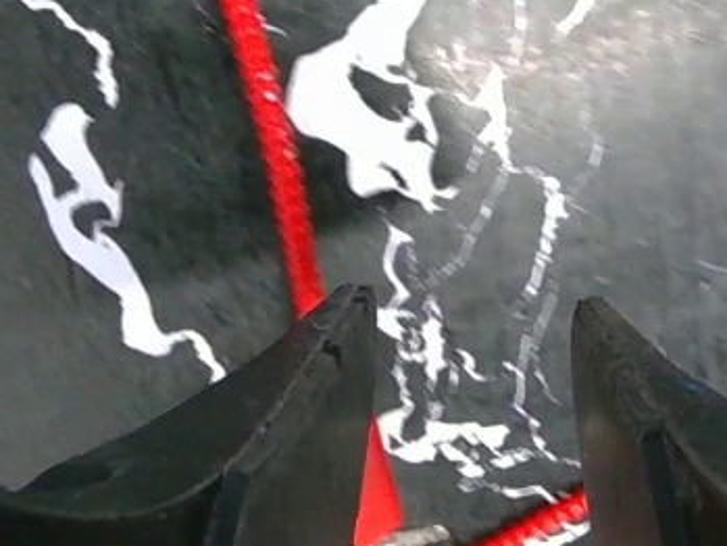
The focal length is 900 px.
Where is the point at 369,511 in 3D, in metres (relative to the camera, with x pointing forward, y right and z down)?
(0.212, 0.002, 0.054)

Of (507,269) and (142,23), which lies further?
(507,269)

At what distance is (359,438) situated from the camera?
0.416ft

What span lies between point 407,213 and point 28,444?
0.087 meters

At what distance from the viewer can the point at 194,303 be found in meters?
0.180

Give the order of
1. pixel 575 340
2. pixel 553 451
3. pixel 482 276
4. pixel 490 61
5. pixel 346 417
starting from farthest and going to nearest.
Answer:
pixel 553 451 → pixel 482 276 → pixel 490 61 → pixel 575 340 → pixel 346 417

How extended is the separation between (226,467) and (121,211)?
99mm

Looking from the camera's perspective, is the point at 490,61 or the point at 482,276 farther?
the point at 482,276

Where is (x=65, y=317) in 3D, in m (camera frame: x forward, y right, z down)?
(0.177, -0.055, 0.008)

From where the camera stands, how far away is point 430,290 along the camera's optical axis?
0.619 feet

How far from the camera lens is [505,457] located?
215 mm

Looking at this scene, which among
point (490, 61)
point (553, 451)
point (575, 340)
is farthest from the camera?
point (553, 451)

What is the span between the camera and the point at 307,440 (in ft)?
0.304

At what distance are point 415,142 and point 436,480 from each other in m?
0.085

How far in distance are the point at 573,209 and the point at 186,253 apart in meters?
0.078

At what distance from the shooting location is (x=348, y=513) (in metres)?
0.120

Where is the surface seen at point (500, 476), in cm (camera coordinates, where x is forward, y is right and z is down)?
(21.8, 3.4, 4.9)

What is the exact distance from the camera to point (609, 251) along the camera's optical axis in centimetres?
19.2

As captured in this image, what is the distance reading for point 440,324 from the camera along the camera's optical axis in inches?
7.61

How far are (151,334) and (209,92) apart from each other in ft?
0.165

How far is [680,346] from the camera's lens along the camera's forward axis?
0.209 meters

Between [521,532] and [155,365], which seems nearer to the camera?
[155,365]

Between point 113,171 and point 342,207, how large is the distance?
0.042 meters
